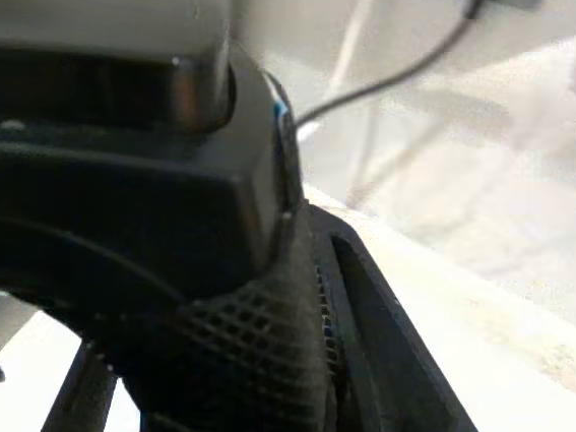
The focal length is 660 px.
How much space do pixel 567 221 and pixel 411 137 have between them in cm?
15.1

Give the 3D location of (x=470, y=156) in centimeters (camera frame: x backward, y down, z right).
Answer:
(-59.6, -5.0, 15.3)

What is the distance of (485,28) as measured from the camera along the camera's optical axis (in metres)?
0.554

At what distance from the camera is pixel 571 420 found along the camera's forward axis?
21.14 inches

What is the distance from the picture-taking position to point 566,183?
55.0cm

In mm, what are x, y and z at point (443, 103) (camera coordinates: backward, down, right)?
(-598, -96, 130)

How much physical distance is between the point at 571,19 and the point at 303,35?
248 millimetres

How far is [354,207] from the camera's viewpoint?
2.272 feet

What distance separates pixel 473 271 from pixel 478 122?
5.39 inches

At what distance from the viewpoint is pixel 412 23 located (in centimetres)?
59.2

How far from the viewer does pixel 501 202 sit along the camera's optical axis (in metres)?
0.591

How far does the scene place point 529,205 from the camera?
57.6 centimetres

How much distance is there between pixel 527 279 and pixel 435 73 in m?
0.194

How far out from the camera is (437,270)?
0.630m

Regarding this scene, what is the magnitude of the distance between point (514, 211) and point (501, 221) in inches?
0.59

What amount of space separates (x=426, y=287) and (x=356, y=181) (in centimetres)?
12.8

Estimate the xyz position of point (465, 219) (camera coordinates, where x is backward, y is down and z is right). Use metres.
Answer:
(-0.619, 0.005, 0.156)

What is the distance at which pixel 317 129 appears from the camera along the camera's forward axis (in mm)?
700
